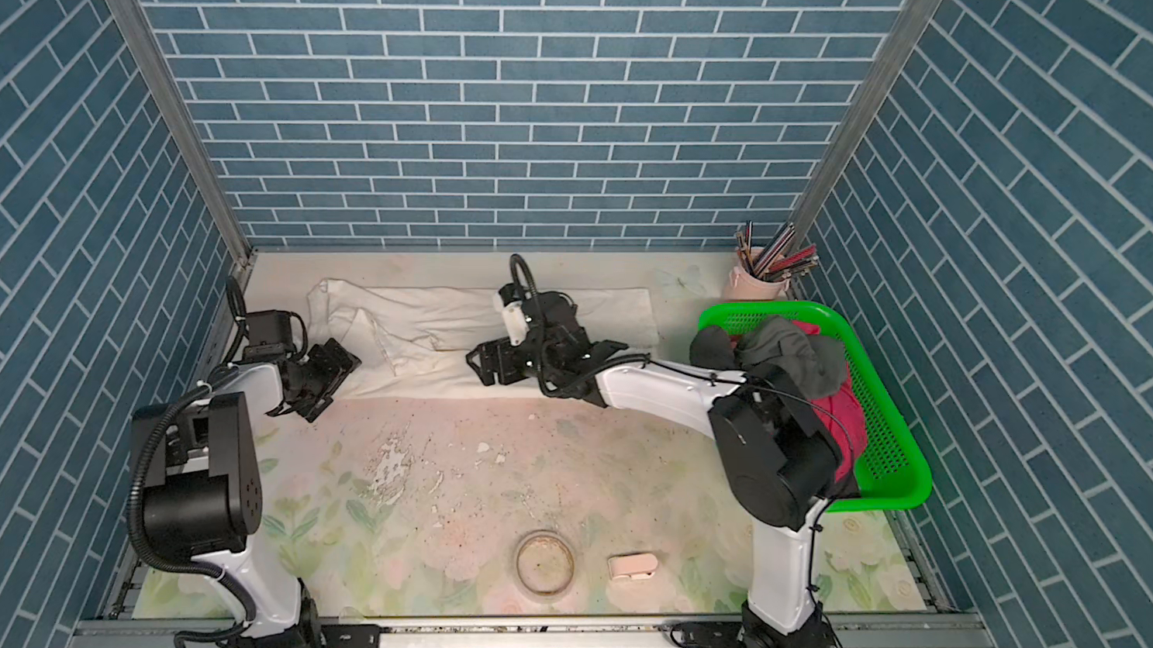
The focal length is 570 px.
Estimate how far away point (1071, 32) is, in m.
0.658
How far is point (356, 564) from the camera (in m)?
0.828
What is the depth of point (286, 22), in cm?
89.1
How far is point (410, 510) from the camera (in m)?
0.880
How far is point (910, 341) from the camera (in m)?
0.901
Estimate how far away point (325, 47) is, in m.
0.924
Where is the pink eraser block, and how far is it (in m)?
(622, 566), 0.799 m
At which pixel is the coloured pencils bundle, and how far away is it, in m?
(775, 256), 1.071 m
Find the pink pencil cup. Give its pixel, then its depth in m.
(740, 285), 1.065 m
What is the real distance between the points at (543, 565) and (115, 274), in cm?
76.7
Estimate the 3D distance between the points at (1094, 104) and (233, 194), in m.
1.300
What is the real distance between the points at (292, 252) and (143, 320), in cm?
40.0
